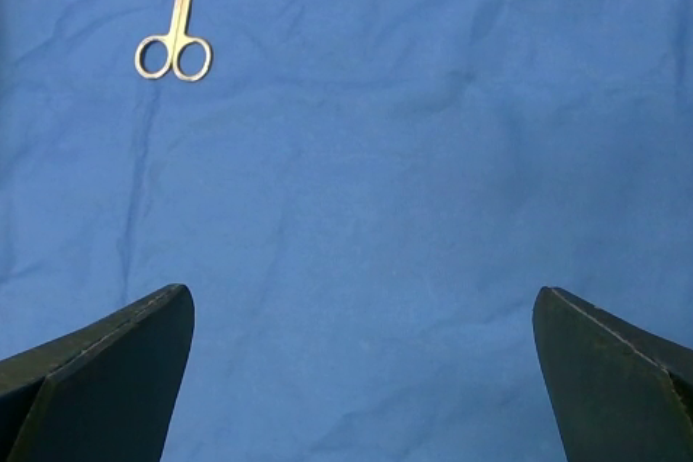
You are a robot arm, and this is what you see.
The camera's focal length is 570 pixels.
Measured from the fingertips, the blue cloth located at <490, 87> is 7.5 inches away.
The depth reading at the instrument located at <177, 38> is 14.0 inches.
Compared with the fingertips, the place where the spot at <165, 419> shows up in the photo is lower.
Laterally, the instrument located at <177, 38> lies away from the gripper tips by 4.4 inches to the left.
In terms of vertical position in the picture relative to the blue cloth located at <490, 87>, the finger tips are further down.
